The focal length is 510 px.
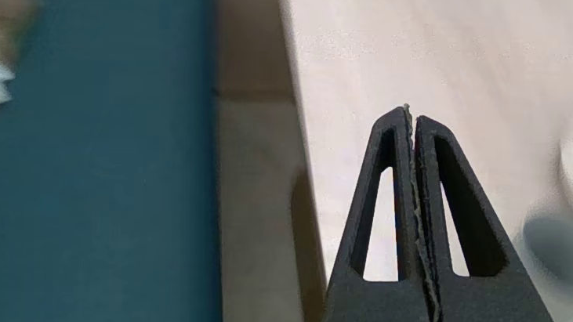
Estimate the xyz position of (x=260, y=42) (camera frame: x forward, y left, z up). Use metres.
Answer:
(1.530, 0.071, 0.350)

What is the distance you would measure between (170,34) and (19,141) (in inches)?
14.65

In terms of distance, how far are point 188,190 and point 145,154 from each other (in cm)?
10.2

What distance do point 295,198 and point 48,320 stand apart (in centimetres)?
77.6

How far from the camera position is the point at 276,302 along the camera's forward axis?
119.0 cm

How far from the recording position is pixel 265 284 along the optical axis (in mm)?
1214

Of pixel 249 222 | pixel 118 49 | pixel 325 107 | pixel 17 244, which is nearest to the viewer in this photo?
pixel 325 107

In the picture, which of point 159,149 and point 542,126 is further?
point 159,149

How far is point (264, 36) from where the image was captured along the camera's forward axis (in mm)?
1510

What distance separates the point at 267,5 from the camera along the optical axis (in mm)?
1434

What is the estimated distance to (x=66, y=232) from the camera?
0.77 meters

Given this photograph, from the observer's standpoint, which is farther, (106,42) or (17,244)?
(106,42)

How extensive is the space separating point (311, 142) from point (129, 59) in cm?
62.5

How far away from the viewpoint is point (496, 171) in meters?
0.54

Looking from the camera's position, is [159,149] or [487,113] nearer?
[487,113]

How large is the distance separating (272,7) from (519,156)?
1.01m

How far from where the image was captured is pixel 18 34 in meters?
0.98

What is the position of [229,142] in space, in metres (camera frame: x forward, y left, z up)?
(1.492, 0.155, 0.055)

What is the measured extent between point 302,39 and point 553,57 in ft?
1.24

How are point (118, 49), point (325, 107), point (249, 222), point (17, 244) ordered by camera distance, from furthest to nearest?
point (249, 222), point (118, 49), point (17, 244), point (325, 107)

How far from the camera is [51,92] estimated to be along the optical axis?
950 mm

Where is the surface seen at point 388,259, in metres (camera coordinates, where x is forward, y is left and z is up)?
(0.443, -0.090, -0.086)

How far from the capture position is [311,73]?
60.3 centimetres
